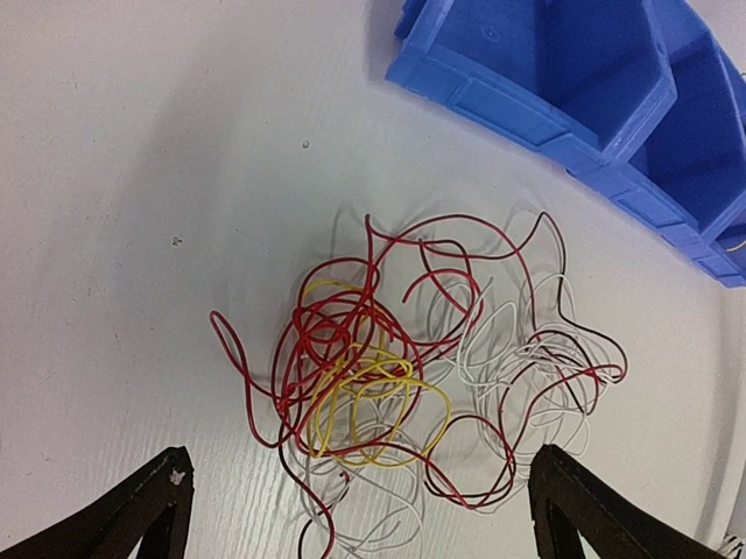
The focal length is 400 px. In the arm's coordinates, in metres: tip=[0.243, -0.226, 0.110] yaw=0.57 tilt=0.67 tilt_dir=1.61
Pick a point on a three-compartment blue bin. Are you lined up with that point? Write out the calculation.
Three-compartment blue bin: at (623, 90)
Going straight down, the gripper lands at: (286, 404)
Error right in the picture ≈ 0.188 m
Error up in the picture ≈ 0.182 m
Picture right, in the arm's axes = (cos(yaw), sin(yaw)) = (cos(0.57), sin(0.57)) = (0.842, 0.540)
Picture up, in the arm's axes = (-sin(yaw), cos(yaw)) = (-0.540, 0.842)
Move = error right × picture right + error up × picture up = 0.188 × (0.842, 0.540) + 0.182 × (-0.540, 0.842) = (0.060, 0.255) m
Goal = tip + move = (0.243, -0.226) + (0.060, 0.255) = (0.303, 0.029) m
Distance to move = √(0.060² + 0.255²) = 0.262 m
Lined up (within 0.02 m)? 0.262 ≥ 0.02, so no
